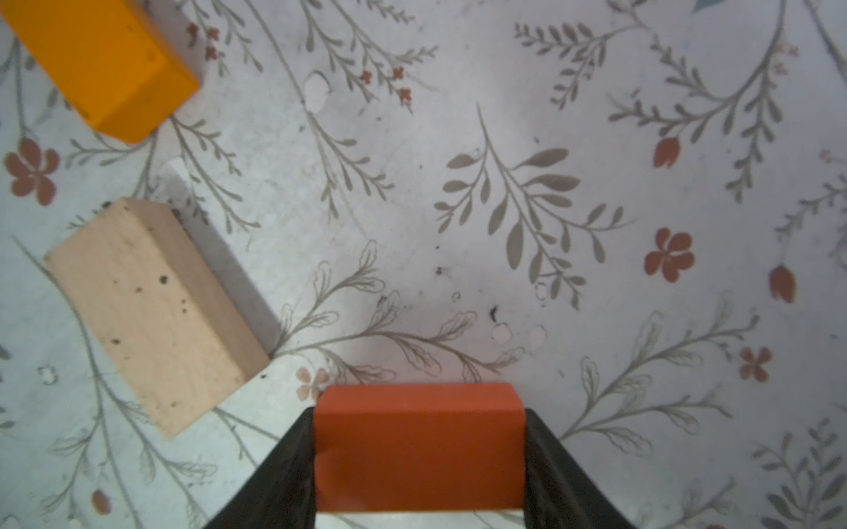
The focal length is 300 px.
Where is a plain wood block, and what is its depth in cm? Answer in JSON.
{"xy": [151, 311], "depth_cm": 8.1}
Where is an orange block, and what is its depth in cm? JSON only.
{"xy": [98, 59], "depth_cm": 7.9}
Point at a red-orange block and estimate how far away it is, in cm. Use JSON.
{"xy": [419, 447], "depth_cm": 8.2}
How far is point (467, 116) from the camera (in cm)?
9.5
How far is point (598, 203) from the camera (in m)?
0.097
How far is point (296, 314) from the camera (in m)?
0.097
